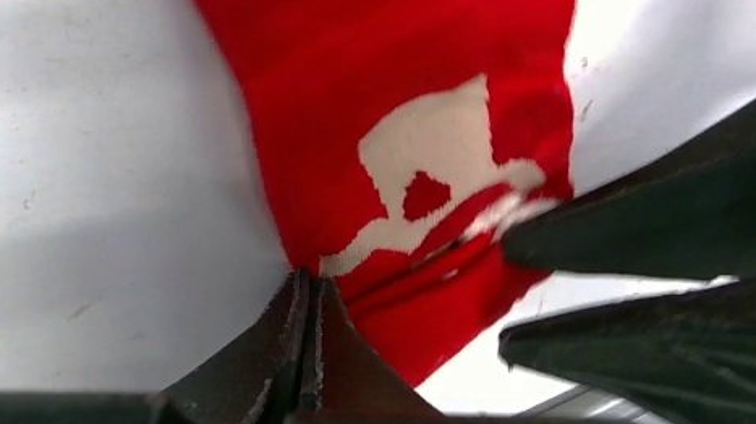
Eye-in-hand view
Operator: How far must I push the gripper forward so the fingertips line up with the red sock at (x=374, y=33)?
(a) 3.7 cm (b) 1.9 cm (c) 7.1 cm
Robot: a
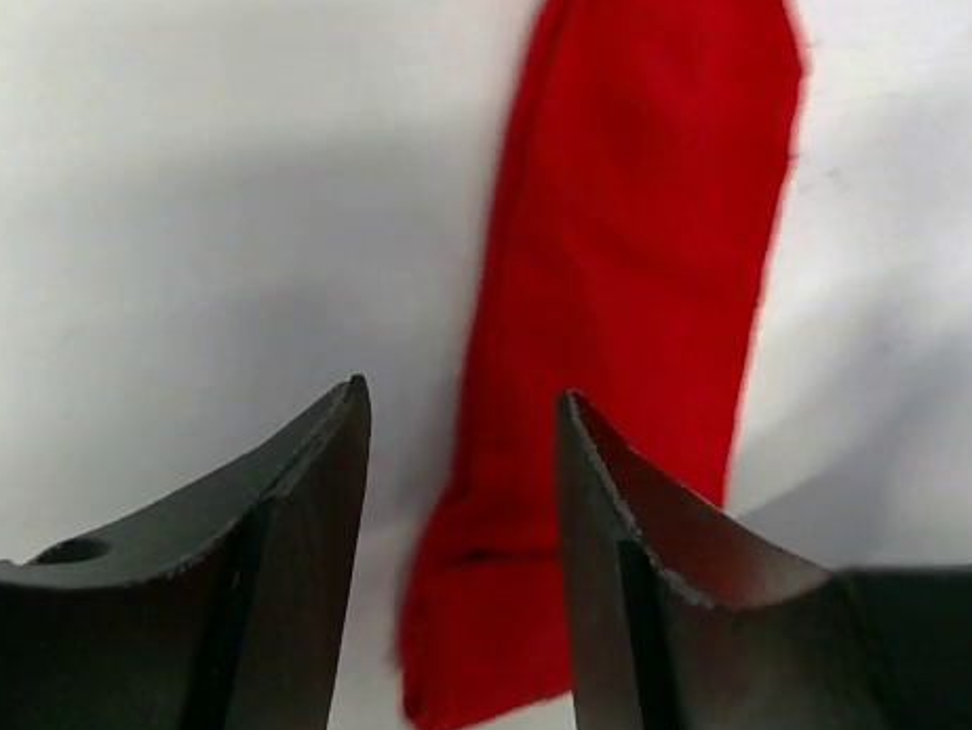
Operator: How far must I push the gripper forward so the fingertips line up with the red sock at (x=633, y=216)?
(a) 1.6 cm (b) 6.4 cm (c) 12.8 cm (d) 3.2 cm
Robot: b
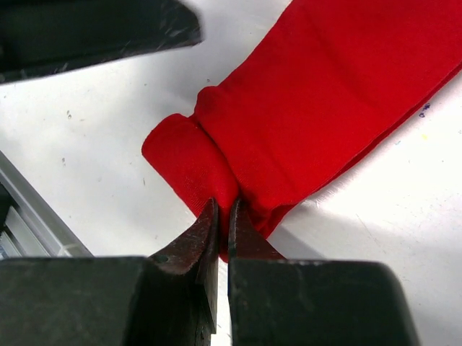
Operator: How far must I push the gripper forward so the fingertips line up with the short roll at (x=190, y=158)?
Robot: 2.0 cm.
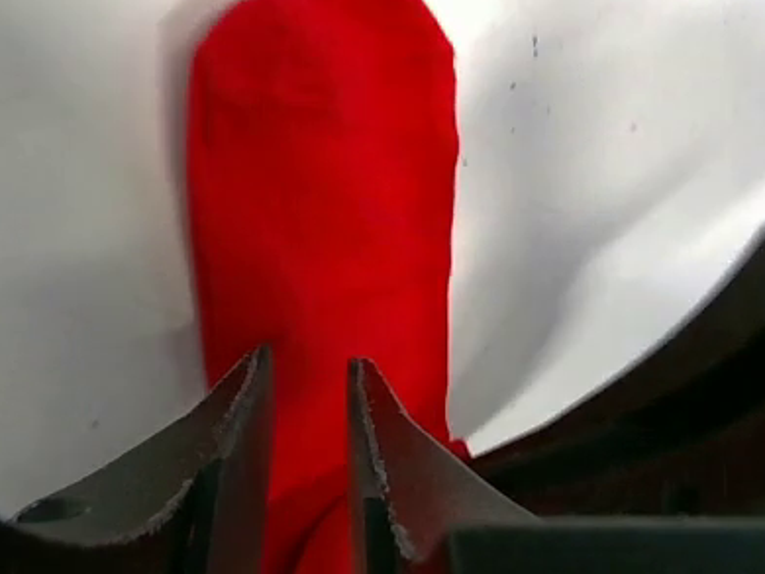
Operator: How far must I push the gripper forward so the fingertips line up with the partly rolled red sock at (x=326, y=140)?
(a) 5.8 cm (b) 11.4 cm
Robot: a
